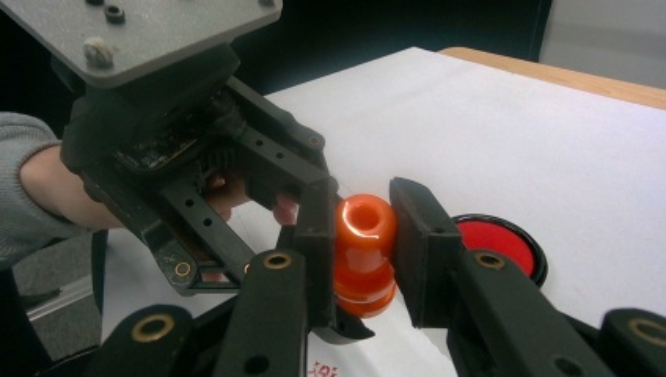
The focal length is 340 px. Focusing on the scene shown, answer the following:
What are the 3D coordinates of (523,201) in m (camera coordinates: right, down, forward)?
(0.143, 0.009, 0.252)

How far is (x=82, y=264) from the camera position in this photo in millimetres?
1244

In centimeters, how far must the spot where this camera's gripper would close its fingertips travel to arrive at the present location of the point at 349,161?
22.3

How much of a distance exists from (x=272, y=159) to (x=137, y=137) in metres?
0.05

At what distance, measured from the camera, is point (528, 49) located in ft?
4.12

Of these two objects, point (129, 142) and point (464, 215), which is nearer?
point (129, 142)

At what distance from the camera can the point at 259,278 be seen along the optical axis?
0.200ft

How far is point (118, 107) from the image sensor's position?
10.4cm

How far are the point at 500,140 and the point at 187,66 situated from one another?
29.7 centimetres

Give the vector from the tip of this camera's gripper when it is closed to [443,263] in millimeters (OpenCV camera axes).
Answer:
(14, 7, -42)

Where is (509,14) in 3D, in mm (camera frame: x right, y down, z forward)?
(587, -575, 1115)

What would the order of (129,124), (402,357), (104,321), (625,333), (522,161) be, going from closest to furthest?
(625,333) < (129,124) < (402,357) < (104,321) < (522,161)

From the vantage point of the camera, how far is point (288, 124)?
0.15 metres

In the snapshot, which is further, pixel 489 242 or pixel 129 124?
pixel 489 242

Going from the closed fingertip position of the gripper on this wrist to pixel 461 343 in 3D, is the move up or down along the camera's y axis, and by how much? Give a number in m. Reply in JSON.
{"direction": "down", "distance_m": 0.023}

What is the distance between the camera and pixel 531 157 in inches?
11.54

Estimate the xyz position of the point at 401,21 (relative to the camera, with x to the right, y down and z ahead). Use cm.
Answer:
(17.0, -40.9, 82.6)

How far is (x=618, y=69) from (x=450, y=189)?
1.41m

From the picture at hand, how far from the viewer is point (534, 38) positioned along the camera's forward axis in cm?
127.2

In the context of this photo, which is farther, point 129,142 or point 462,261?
point 129,142

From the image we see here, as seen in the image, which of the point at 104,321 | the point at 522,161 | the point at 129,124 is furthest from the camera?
the point at 522,161

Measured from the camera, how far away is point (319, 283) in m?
0.07

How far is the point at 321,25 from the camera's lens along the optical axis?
68.7cm

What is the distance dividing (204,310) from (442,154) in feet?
0.78

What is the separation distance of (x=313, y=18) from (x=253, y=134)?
617mm

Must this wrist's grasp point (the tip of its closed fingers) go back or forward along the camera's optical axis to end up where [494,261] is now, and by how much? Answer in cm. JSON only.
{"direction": "back", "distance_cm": 4.5}

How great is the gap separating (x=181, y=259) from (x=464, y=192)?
0.730 ft
